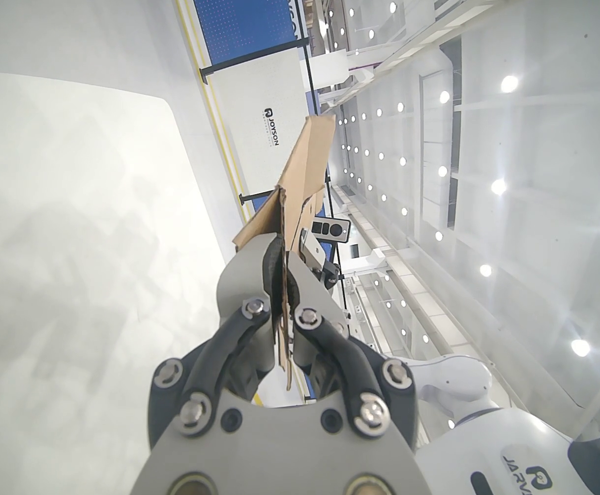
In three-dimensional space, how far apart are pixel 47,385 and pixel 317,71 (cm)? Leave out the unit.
542.1

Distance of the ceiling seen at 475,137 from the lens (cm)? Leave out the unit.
395.1

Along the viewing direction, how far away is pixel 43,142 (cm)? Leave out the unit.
20.7

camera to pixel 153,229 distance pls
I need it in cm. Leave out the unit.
36.9

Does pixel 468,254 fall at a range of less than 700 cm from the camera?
yes

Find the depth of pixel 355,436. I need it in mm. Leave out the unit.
53

